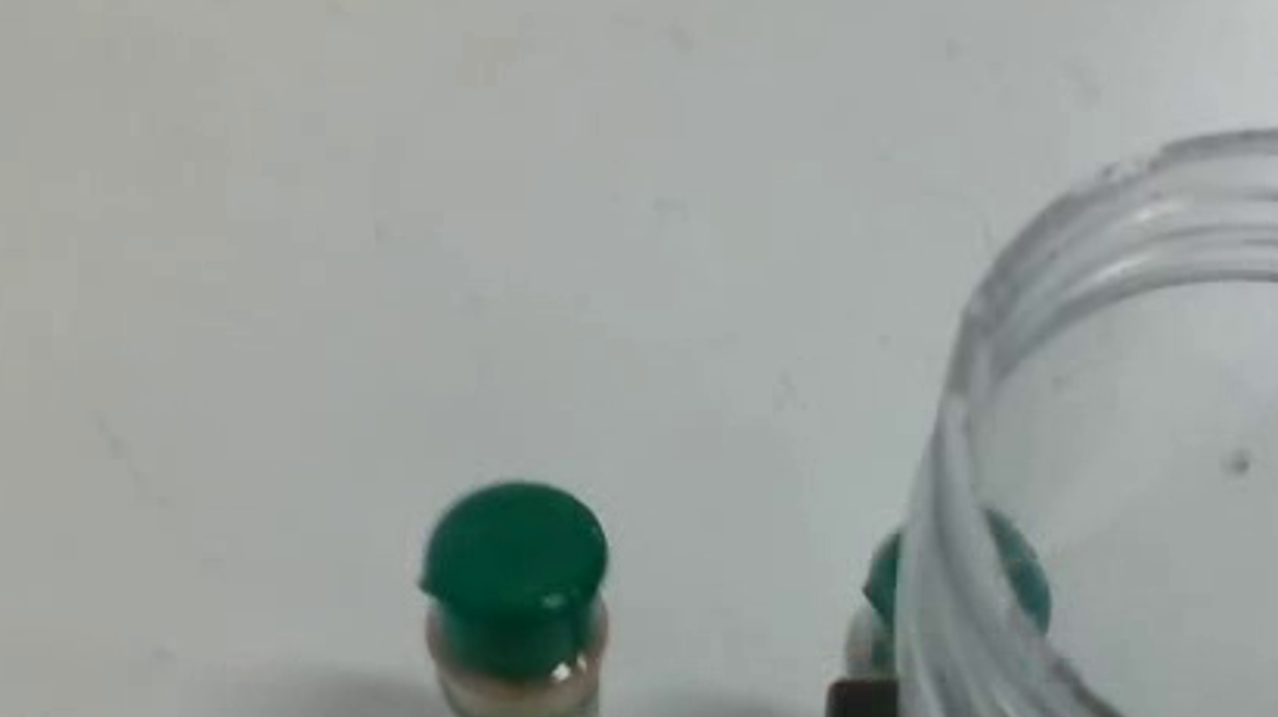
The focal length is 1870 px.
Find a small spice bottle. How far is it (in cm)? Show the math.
Position in the image: (516, 560)
Edges: (435, 667), (600, 667)
Size in pixels = 600 - 435 = 165 px
Actual size ≈ 3.4 cm
Distance = focal length * actual size / size in pixels = 1870 * 3.4 / 165 = 38.5 cm
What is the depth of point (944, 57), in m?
0.65
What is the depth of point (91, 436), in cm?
50.6
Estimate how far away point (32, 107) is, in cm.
57.8
